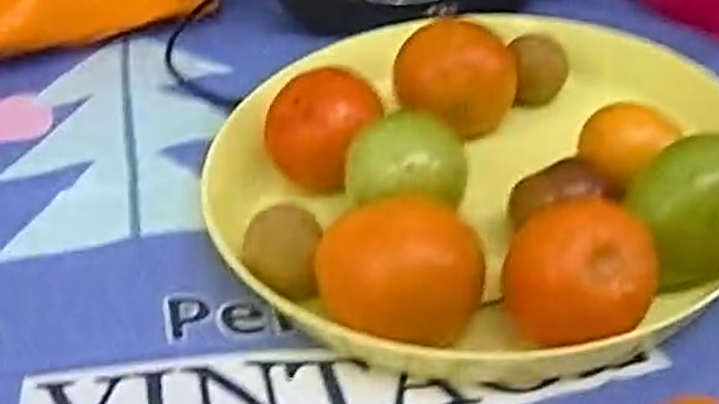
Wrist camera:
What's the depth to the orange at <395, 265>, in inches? Seen from the camera, the orange at <395, 265> lies at a depth of 9.3 inches.
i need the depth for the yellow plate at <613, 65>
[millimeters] Seen from the camera, the yellow plate at <613, 65> lies at a depth of 354 millimeters.
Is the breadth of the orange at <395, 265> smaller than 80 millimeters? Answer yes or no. Yes.
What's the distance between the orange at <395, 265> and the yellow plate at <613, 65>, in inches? The Euclidean distance from the orange at <395, 265> to the yellow plate at <613, 65> measures 6.4 inches.
